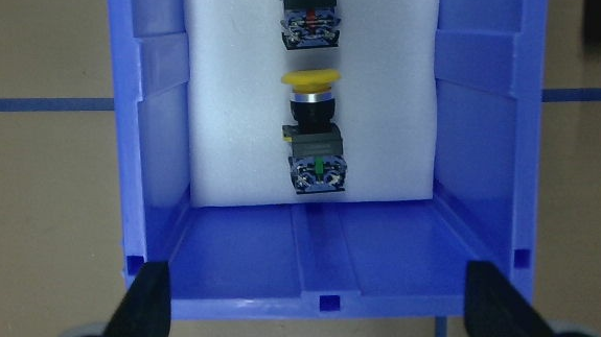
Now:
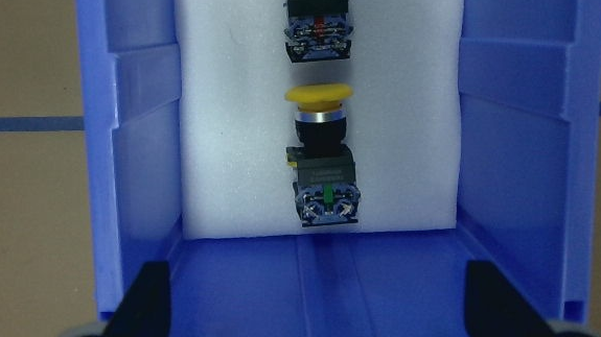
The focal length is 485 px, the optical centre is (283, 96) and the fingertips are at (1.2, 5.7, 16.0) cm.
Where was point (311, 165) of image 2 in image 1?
[304, 140]
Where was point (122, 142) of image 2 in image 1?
[145, 114]
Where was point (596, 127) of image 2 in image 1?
[539, 106]
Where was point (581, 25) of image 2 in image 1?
[526, 18]
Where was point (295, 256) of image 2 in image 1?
[290, 222]
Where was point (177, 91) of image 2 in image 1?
[186, 74]
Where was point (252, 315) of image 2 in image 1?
[253, 270]
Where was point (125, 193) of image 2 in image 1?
[147, 159]
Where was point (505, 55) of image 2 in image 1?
[471, 45]
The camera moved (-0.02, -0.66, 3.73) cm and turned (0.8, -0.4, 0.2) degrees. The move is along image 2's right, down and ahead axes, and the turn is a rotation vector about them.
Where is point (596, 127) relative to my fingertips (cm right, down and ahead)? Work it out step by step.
In image 1: (539, 106)
Lens distortion: small
With the camera's turn undone = (539, 106) rotated by (-0.8, 0.4, -0.2) degrees = (543, 112)
Shift in x = 543 - 596 = -53 px
Pixels from centre = 543 - 283 = 260 px
Depth = (focal length · move right - pixels from centre · move ahead) / shift = (485 · (-0.02) - 260 · 3.73) / (-53) = (-9.7 - 969.8) / (-53) = -979.5 / (-53) = 18.5 cm
Right of the camera = (x - centre x) · depth / focal length = (596 - 283) · 18.5 / 485 = 11.9 cm
Down from the camera = (y - centre y) · depth / focal length = (127 - 96) · 18.5 / 485 = 1.2 cm
Offset = (right, down, depth) - fingertips = (11.9, 1.2, 18.5) - (1.2, 5.7, 16.0) = (10.7, -4.5, 2.5) cm
Between the fingers? no
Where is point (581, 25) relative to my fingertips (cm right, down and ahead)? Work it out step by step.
In image 1: (526, 18)
Lens distortion: small
With the camera's turn undone = (526, 18) rotated by (-0.8, 0.4, -0.2) degrees = (529, 24)
Shift in x = 529 - 581 = -52 px
Pixels from centre = 529 - 283 = 246 px
Depth = (focal length · move right - pixels from centre · move ahead) / shift = (485 · (-0.02) - 246 · 3.73) / (-52) = (-9.7 - 917.58) / (-52) = -927.28 / (-52) = 17.8 cm
Right of the camera = (x - centre x) · depth / focal length = (581 - 283) · 17.8 / 485 = 10.9 cm
Down from the camera = (y - centre y) · depth / focal length = (25 - 96) · 17.8 / 485 = -2.6 cm
Offset = (right, down, depth) - fingertips = (10.9, -2.6, 17.8) - (1.2, 5.7, 16.0) = (9.7, -8.3, 1.8) cm
Between the fingers? no
